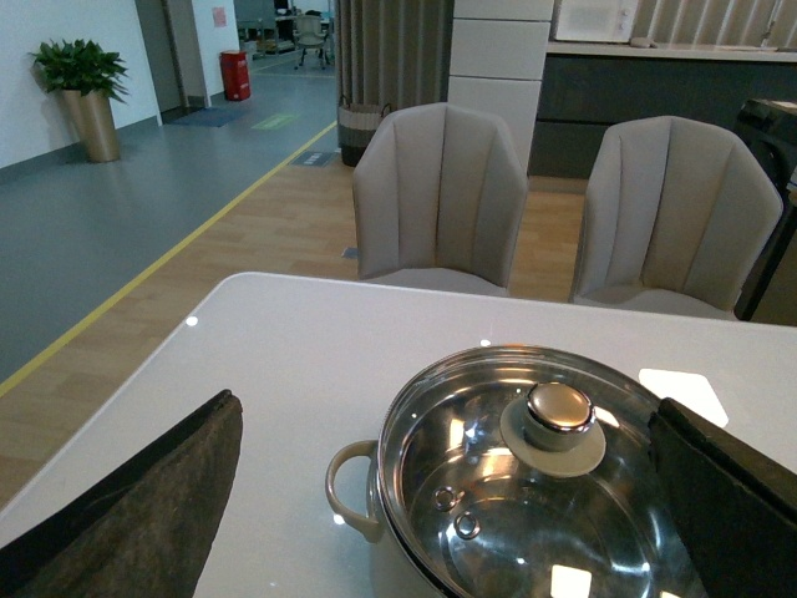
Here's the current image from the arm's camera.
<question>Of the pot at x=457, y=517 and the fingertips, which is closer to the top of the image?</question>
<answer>the fingertips</answer>
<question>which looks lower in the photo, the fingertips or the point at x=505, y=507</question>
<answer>the point at x=505, y=507</answer>
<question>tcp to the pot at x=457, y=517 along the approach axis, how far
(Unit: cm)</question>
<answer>17.7 centimeters</answer>
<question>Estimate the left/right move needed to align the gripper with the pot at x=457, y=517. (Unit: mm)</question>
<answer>right 39 millimeters</answer>
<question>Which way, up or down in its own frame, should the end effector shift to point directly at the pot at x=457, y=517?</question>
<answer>down</answer>
